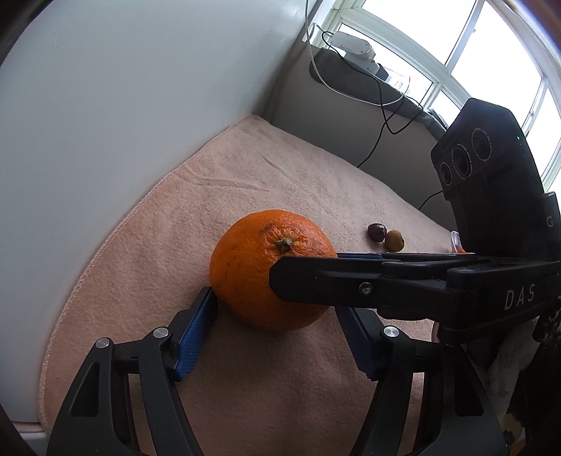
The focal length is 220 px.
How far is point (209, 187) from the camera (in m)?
0.181
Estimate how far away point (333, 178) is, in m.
0.298
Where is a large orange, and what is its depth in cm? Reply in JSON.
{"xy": [259, 238], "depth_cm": 10.2}
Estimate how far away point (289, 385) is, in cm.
10.0
